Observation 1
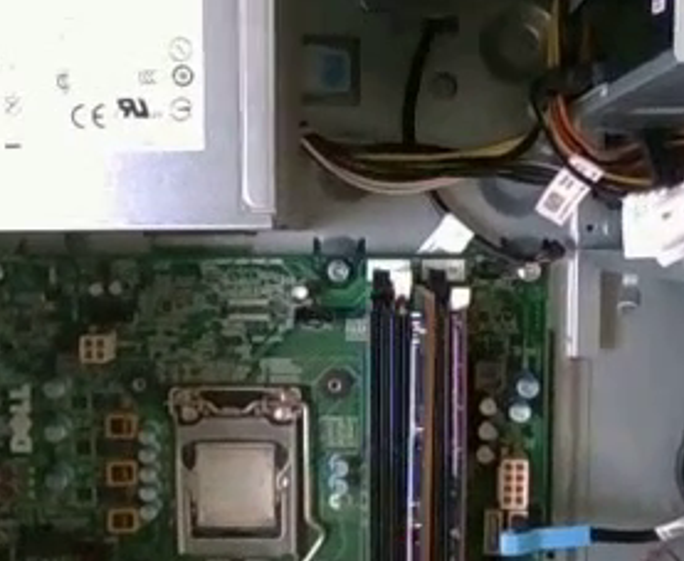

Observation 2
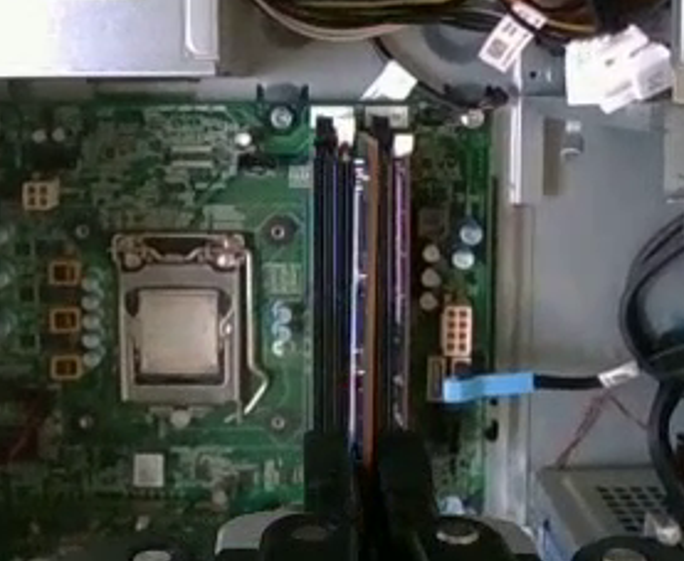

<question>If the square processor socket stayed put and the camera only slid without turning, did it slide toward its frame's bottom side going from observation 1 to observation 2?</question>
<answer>yes</answer>
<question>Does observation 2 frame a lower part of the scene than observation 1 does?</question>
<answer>yes</answer>
